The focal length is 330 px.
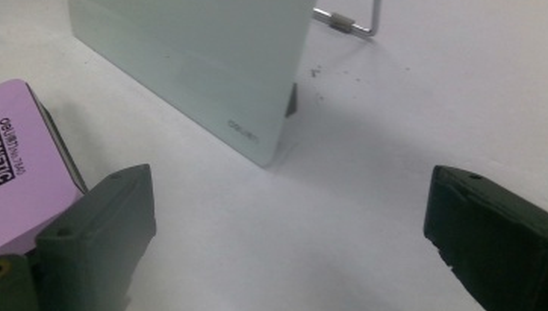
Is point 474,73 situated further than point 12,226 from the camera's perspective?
Yes

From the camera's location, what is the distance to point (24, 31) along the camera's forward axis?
272 millimetres

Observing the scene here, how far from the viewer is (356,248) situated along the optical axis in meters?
0.153

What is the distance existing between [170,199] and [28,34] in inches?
8.81

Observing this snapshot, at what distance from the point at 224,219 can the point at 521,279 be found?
0.120 metres

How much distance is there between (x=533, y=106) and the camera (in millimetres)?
206

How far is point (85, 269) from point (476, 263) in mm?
85

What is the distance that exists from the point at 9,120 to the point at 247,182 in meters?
0.131

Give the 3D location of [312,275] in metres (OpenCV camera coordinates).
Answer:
(0.017, 0.053, 0.145)

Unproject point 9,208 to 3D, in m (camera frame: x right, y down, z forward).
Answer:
(-0.114, 0.023, 0.136)

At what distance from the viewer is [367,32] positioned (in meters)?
0.249

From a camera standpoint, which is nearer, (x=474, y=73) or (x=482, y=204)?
(x=482, y=204)

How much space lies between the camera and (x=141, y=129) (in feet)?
0.655

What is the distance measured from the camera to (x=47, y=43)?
10.26 inches

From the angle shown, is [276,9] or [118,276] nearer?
[118,276]

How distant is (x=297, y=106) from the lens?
209 mm

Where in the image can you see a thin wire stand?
(341, 23)

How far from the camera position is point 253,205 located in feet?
0.546
